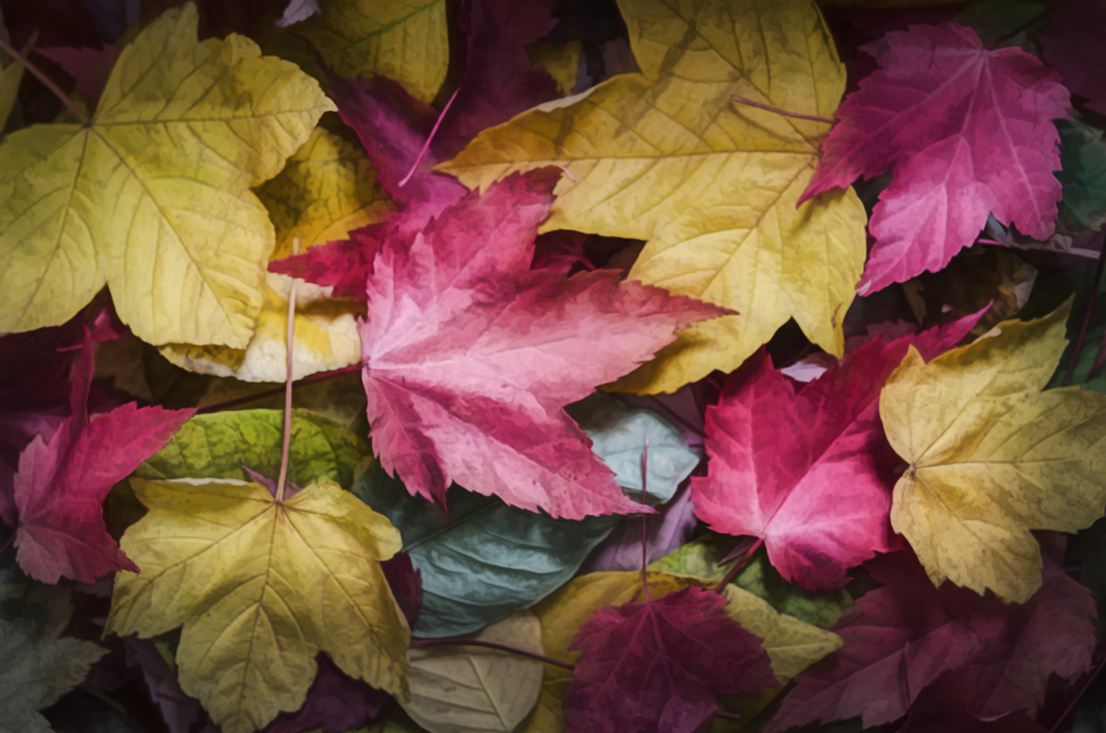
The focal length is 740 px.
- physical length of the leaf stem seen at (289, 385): 2.4 in
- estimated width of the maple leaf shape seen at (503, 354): 3.1 in
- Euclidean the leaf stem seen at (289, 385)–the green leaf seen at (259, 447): 0.7 in
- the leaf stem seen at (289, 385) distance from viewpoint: 6.6 in
